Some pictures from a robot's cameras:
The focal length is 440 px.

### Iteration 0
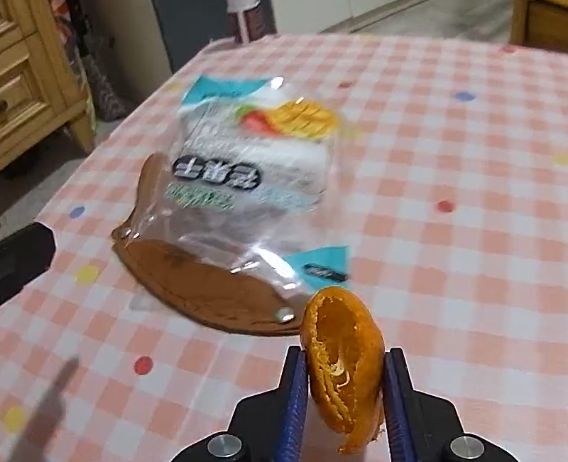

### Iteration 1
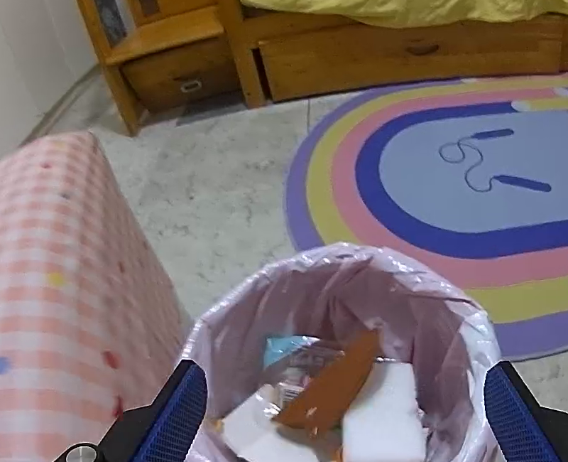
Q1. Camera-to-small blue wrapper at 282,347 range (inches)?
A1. About 17.4 inches from the camera.

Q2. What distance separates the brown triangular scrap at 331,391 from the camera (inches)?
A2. The depth is 14.6 inches.

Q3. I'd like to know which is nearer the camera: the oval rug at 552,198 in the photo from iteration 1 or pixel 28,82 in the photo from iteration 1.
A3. The oval rug at 552,198 in the photo from iteration 1, I think.

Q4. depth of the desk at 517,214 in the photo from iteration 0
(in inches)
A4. Looks like 8.0 inches.

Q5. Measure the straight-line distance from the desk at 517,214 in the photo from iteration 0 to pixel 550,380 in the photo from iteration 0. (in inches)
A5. Just about 3.7 inches.

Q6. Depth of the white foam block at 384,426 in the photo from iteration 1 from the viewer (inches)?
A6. Approximately 13.9 inches.

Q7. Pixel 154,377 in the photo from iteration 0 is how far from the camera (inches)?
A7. Looks like 6.9 inches.

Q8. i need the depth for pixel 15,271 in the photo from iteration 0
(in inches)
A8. Maybe 4.8 inches.

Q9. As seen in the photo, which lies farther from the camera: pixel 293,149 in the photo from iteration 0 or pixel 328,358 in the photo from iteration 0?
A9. Pixel 293,149 in the photo from iteration 0 lies farther out.

